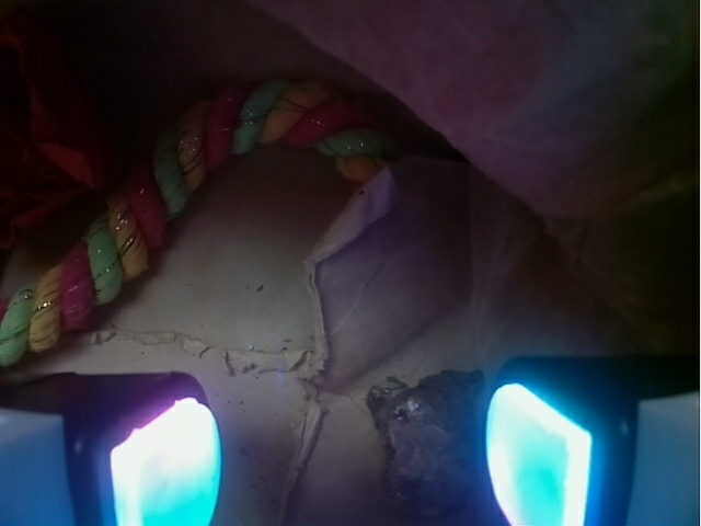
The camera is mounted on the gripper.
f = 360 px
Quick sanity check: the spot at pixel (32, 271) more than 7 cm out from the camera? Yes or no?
Yes.
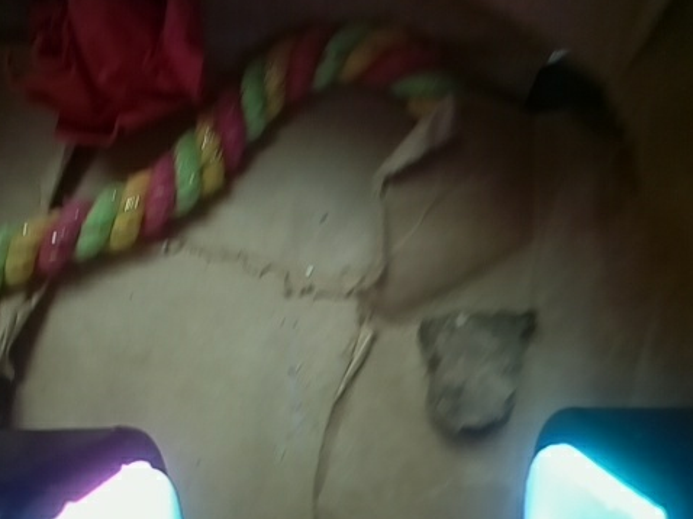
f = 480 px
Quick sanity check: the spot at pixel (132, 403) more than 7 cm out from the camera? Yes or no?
Yes.
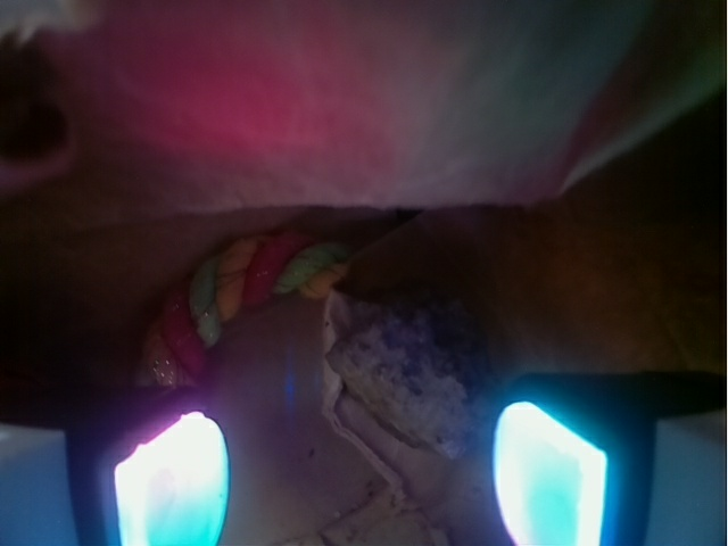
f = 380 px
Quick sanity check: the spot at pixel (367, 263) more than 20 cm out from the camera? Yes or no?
No.
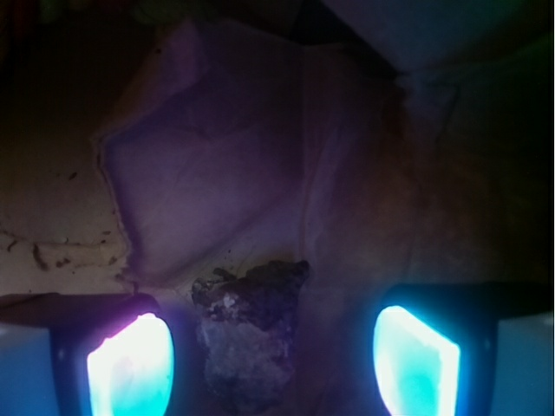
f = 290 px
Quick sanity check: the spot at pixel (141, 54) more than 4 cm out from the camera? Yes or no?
Yes.
